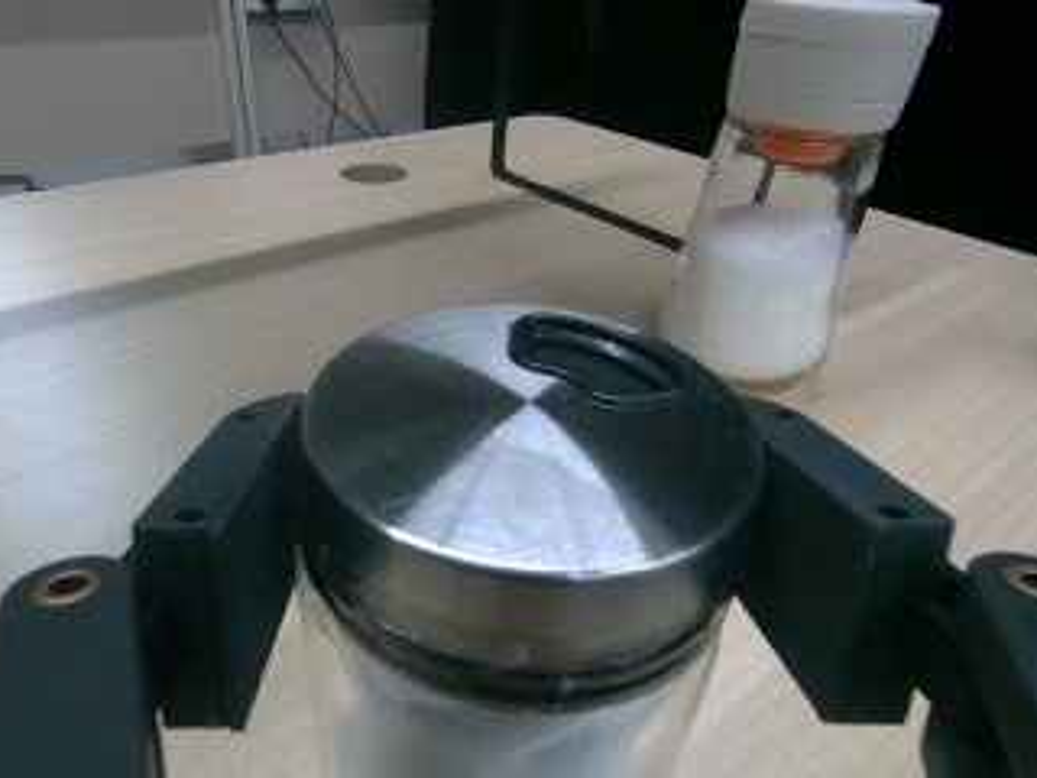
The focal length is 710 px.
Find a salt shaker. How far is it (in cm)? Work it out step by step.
Pixel: (792, 196)
Opposite edges: (713, 153), (867, 204)
Apparent size = √((867 - 713)² + (204 - 153)²) = 162 px
Actual size ≈ 6.0 cm
Distance = focal length · actual size / apparent size = 710 · 6.0 / 162 = 26.3 cm
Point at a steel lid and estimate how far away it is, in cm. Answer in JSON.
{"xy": [526, 471], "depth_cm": 7.2}
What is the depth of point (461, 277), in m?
0.405
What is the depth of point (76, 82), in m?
1.364
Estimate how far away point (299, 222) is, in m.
0.467
